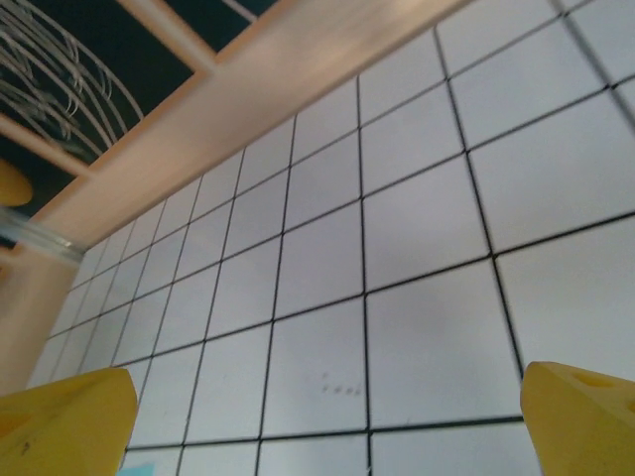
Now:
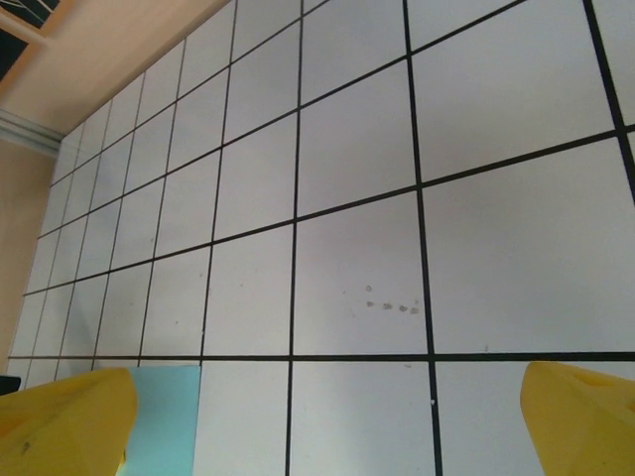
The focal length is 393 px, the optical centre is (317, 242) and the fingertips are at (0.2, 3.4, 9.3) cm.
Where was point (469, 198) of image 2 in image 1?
[399, 302]
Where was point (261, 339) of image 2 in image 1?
[237, 423]
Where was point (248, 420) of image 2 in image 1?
out of view
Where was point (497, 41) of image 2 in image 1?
[418, 192]
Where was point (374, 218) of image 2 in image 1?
[332, 318]
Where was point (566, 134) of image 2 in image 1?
[460, 257]
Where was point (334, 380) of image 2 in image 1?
[294, 457]
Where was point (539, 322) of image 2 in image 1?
[443, 398]
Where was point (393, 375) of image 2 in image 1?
[339, 449]
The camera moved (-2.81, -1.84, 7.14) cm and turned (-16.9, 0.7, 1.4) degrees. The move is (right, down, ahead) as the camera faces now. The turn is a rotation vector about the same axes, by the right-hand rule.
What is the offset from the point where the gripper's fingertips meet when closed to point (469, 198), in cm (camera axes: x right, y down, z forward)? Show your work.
Match in image 1: (399, 302)
Lens distortion: small
Without the rotation = (399, 302) rotated by (16.9, -0.7, -1.4) degrees = (394, 183)
Shift in x = 394 - 469 = -75 px
Pixels from centre = 394 - 317 = 77 px
Depth = (focal length * move right - pixels from centre * move ahead) / shift = (393 * (-2.81) - 77 * 7.14) / (-75) = (-1104.33 - 549.78) / (-75) = -1654.11 / (-75) = 22.1 cm
Right of the camera = (x - centre x) * depth / focal length = (469 - 317) * 22.1 / 393 = 8.5 cm
Down from the camera = (y - centre y) * depth / focal length = (198 - 242) * 22.1 / 393 = -2.5 cm
Offset = (right, down, depth) - fingertips = (8.5, -2.5, 22.1) - (0.2, 3.4, 9.3) = (8.3, -5.9, 12.8) cm
Between the fingers? no
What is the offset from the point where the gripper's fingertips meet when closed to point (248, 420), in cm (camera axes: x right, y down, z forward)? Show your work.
Match in image 1: out of view, so can't triangulate
Estimated depth: about 27.7 cm
Right of the camera: about -4.9 cm
Down from the camera: about 12.7 cm
Offset = (right, down, depth) - fingertips = (-4.9, 12.7, 27.7) - (0.2, 3.4, 9.3) = (-5.1, 9.3, 18.4) cm
Between the fingers? no
